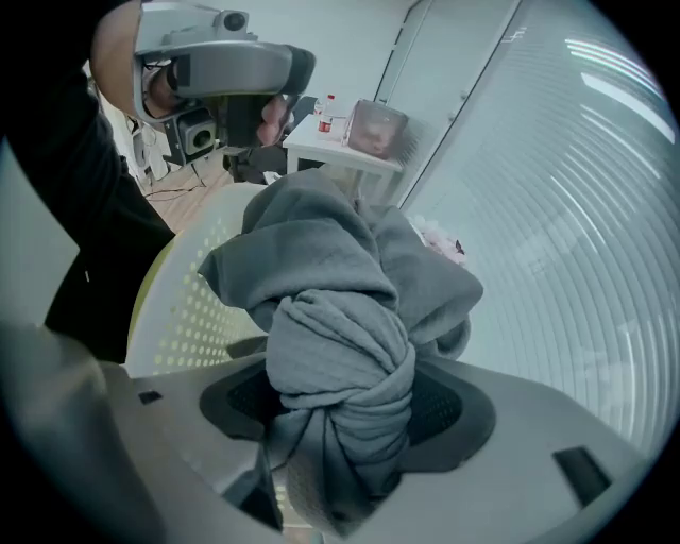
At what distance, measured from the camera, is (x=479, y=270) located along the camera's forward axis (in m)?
0.345

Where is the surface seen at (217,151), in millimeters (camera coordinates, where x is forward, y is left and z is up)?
(1726, 1876, 1809)

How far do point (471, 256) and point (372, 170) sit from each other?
0.641 meters

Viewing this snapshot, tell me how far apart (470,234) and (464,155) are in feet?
0.872

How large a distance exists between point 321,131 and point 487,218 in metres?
0.836

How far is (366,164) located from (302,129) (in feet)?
1.487

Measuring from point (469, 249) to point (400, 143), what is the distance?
0.705 m

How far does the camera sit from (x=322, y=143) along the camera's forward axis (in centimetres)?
66.7

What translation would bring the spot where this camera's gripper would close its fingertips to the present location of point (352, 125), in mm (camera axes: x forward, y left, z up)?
(519, -59, 761)

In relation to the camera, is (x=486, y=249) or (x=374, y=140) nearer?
(x=486, y=249)

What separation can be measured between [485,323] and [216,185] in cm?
233.2

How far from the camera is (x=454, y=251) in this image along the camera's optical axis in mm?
251

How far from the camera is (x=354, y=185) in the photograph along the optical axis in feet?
5.043

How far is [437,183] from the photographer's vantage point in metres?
0.510

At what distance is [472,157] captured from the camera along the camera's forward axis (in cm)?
34.6

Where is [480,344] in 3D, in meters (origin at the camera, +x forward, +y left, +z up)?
(0.305, -0.347, -0.184)

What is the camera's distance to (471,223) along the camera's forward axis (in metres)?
0.375

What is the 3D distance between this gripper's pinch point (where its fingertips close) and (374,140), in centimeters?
90.1

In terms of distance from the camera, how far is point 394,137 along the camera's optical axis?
2.008 ft

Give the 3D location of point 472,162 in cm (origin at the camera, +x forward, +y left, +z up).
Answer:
(34.8, -39.4, 32.9)

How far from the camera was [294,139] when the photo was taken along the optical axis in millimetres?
638

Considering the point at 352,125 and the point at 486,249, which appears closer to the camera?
the point at 486,249
